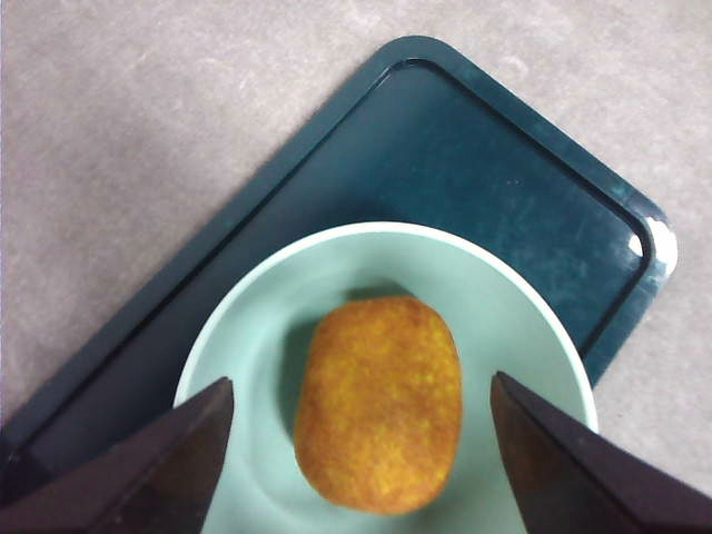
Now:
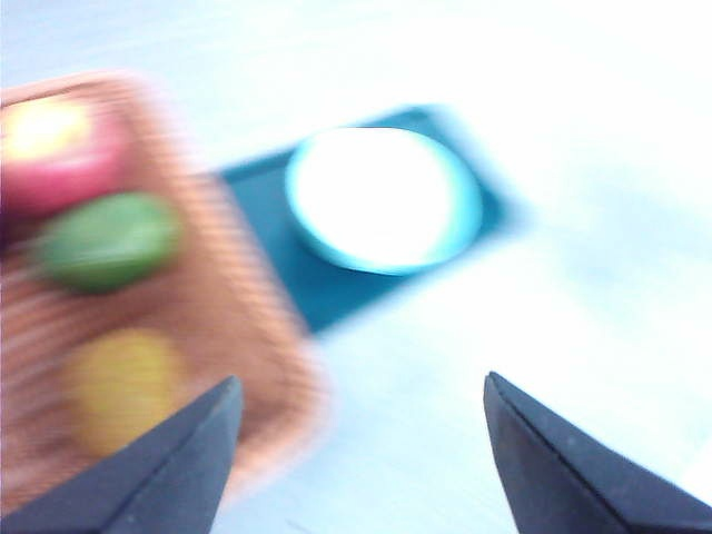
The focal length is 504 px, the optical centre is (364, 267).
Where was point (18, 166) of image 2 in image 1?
out of view
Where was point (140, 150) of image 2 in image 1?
out of view
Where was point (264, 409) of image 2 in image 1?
out of view
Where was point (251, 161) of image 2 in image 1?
[92, 344]
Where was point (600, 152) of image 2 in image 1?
out of view
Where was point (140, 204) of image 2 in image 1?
out of view
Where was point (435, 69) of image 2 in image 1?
out of view
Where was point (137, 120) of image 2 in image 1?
out of view
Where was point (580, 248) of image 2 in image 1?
out of view
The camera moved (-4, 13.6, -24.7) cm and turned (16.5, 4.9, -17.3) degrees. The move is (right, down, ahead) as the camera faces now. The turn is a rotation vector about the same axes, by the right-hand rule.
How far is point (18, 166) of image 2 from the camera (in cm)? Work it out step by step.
Same point in image 1: out of view, so can't triangulate
Depth ≈ 29.4 cm
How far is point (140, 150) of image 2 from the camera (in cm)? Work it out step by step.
Same point in image 1: out of view, so can't triangulate
Depth ≈ 34.3 cm
